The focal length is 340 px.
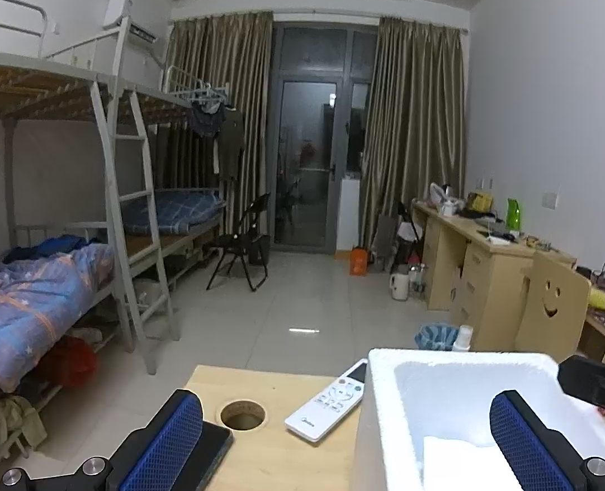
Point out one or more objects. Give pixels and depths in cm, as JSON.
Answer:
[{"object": "white remote", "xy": [329, 400], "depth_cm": 40.8}, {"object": "white foam box", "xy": [388, 468], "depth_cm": 14.7}, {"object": "folded white foam sheet", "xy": [465, 472], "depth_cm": 22.5}, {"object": "black phone", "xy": [191, 485], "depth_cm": 27.1}]

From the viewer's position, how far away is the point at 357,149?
3615 millimetres

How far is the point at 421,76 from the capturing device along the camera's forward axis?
10.403 feet

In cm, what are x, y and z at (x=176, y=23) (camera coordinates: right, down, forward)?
(-153.7, -264.6, 324.2)

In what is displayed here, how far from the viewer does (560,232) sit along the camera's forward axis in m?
1.621

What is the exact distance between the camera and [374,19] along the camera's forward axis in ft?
10.312

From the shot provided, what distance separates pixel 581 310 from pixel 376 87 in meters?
3.152

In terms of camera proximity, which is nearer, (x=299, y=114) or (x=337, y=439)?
(x=337, y=439)

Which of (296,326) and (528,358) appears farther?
(296,326)

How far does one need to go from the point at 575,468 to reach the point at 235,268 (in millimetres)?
3322

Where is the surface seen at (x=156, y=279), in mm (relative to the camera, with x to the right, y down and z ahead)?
(-977, 200, 2150)

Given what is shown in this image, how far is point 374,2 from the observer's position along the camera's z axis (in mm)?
3060

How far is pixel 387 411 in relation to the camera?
19.3cm

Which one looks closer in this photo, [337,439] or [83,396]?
[337,439]

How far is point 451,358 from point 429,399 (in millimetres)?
40

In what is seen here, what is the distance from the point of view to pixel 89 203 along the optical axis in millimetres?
2574

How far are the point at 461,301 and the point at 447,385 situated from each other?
1822mm

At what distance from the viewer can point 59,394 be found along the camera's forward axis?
1.299 metres
